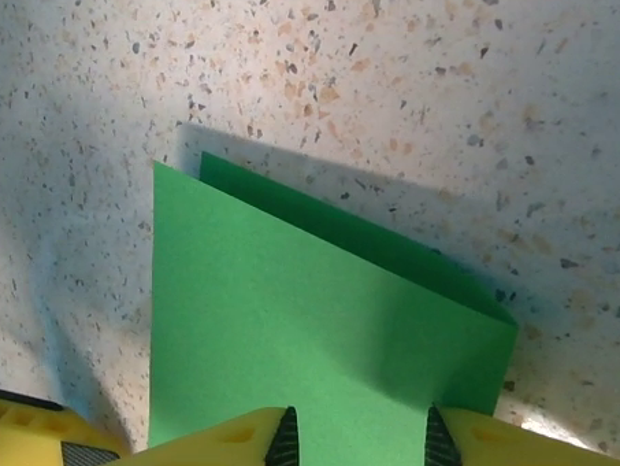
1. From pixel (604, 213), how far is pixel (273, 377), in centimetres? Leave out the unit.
8.4
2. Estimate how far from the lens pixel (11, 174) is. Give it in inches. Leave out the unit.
9.0
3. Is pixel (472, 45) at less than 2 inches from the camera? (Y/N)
N
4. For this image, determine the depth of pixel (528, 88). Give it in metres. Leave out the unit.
0.084
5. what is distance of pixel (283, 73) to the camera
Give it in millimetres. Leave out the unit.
118
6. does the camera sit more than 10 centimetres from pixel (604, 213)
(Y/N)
N
